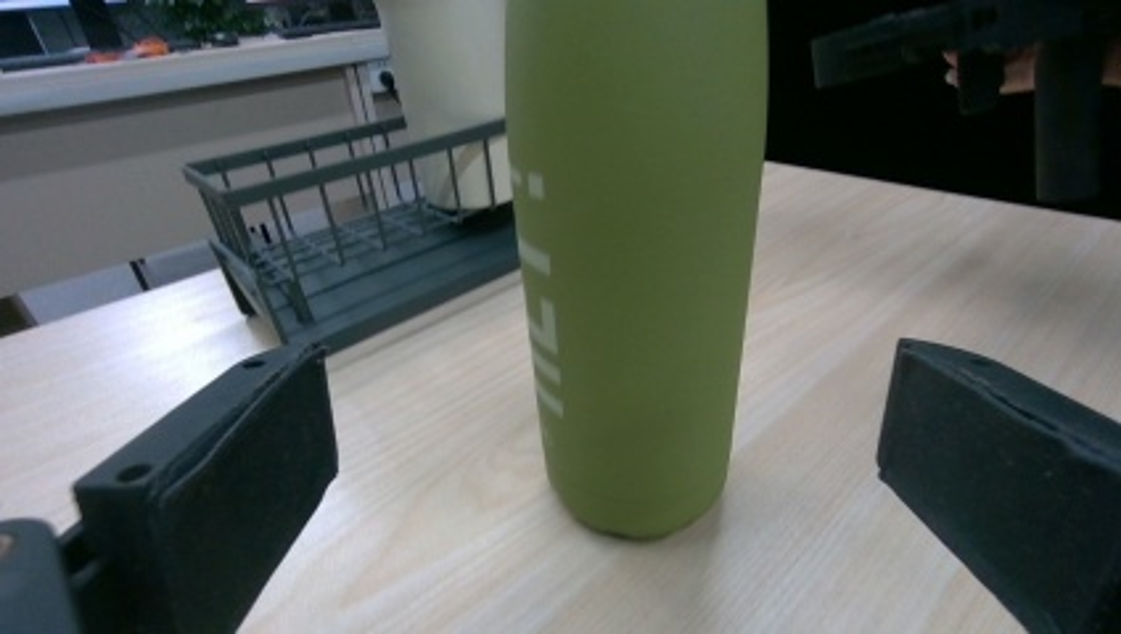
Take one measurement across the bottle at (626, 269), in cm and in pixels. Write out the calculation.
Real size ≈ 6.2 cm
Opposite edges: (524, 269), (749, 269)
Size in the image = 749 - 524 = 225 px
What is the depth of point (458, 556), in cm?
20.4
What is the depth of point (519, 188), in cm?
15.3
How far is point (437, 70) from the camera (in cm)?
33.8
